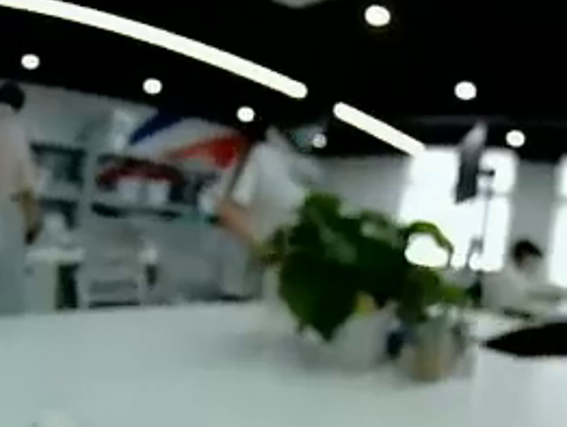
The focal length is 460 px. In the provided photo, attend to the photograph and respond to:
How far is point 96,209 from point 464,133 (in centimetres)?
462.0

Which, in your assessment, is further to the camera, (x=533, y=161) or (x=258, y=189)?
(x=533, y=161)

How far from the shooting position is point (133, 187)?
18.044ft

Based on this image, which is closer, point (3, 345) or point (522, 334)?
point (522, 334)

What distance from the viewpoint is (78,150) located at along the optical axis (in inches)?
198.36

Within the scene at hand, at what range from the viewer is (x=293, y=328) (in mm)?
1112

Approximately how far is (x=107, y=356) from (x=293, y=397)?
334 mm

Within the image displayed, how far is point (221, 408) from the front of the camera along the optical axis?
21.01 inches

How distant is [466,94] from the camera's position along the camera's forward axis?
419.9cm

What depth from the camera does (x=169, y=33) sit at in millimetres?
3727

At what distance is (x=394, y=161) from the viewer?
6.376 metres

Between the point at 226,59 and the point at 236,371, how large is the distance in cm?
391.3

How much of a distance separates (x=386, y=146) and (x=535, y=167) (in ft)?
7.031

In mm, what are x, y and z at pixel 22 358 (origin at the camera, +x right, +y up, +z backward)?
(-436, -195, -640)

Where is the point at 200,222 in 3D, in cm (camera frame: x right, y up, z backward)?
(-96.4, -7.0, -531.6)

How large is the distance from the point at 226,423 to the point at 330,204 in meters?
0.535

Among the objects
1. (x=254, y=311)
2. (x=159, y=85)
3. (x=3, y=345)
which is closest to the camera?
(x=3, y=345)

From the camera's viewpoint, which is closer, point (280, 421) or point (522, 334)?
point (522, 334)

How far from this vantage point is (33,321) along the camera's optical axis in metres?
0.901

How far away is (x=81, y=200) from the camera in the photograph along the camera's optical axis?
197.59 inches

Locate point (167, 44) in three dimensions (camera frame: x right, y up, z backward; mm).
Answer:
(-1074, 1539, -3865)

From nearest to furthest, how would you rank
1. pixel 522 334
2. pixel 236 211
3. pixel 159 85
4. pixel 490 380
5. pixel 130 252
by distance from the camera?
1. pixel 522 334
2. pixel 490 380
3. pixel 236 211
4. pixel 130 252
5. pixel 159 85

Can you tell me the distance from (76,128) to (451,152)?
4.679 m
